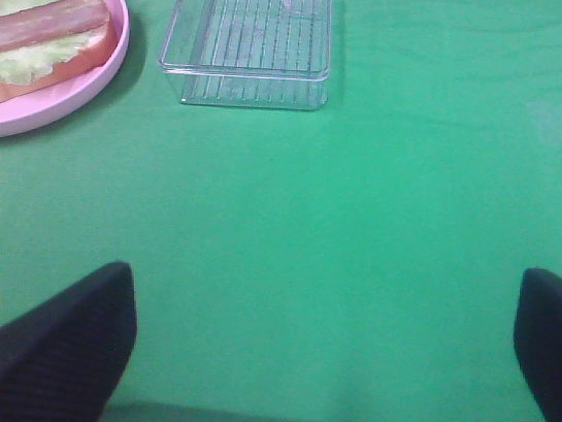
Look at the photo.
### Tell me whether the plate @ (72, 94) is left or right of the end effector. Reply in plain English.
Left, that's it.

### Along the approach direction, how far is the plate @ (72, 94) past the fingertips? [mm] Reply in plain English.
The plate @ (72, 94): 293 millimeters.

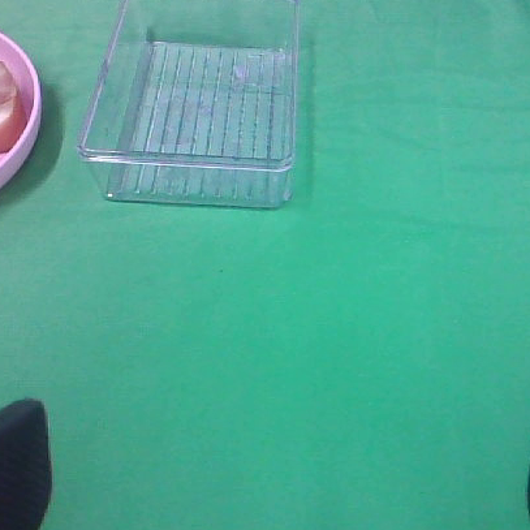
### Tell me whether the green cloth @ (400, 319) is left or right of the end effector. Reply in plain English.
Right, that's it.

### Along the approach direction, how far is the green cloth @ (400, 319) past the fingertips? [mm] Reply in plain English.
The green cloth @ (400, 319): 256 millimeters.

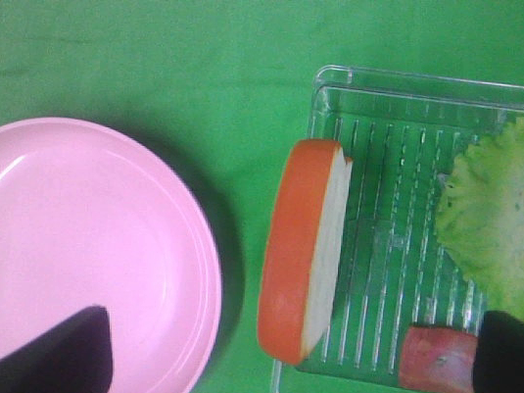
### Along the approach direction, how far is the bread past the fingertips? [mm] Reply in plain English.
The bread: 76 millimeters.

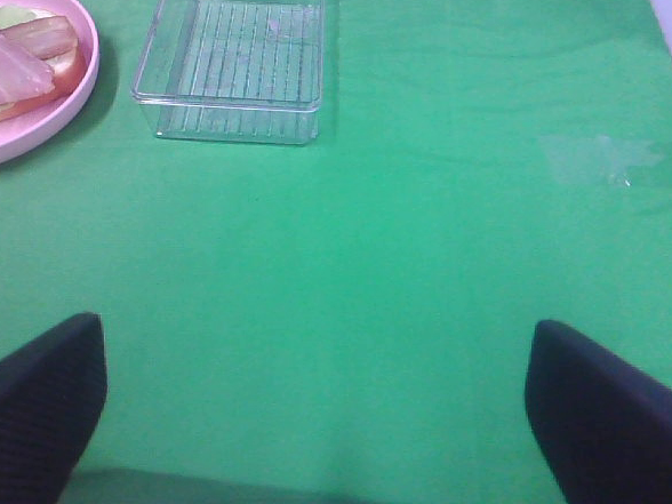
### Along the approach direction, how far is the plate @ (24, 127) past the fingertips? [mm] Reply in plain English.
The plate @ (24, 127): 322 millimeters.

